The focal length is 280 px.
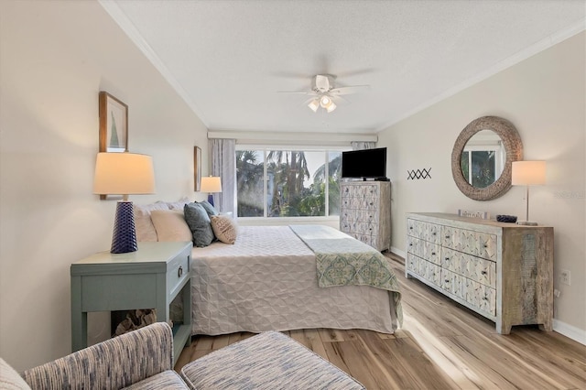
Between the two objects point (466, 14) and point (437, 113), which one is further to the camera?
point (437, 113)

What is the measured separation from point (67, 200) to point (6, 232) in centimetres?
38

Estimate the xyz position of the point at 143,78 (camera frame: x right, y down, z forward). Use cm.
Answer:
(-132, -103, 250)

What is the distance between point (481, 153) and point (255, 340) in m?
3.13

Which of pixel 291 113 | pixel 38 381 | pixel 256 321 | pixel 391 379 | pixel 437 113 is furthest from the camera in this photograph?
pixel 291 113

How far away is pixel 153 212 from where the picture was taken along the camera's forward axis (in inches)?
92.6

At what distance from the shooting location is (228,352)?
133 centimetres

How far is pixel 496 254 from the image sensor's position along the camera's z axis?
96.0 inches

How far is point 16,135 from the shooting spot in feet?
3.97

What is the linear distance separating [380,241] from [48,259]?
4768mm

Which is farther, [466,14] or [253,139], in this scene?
[253,139]

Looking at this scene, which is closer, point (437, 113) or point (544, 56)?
point (544, 56)

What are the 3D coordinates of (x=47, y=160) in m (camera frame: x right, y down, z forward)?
(-1.21, -0.17, 1.39)

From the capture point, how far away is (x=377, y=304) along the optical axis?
243cm

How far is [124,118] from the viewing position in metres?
2.10

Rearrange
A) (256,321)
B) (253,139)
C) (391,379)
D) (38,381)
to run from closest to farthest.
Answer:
(38,381), (391,379), (256,321), (253,139)

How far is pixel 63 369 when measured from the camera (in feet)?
3.14

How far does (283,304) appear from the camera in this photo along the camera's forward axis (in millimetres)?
2357

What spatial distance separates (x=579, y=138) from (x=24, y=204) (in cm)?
369

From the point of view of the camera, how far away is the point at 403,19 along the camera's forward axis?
2119mm

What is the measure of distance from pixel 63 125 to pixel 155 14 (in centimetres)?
111

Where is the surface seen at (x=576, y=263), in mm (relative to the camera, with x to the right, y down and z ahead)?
(2295, 552, 2287)

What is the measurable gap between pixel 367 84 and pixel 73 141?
3012 mm
